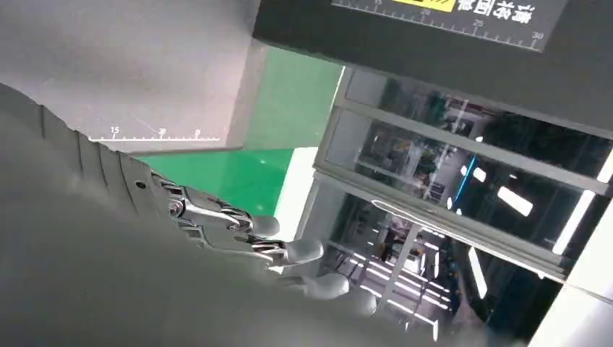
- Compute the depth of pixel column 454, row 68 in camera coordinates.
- about 1.0 feet
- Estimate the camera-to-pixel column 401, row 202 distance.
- about 9.0 feet
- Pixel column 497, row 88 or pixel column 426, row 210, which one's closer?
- pixel column 497, row 88
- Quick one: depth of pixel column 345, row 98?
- about 9.5 feet
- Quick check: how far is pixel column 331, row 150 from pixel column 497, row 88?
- about 8.7 feet
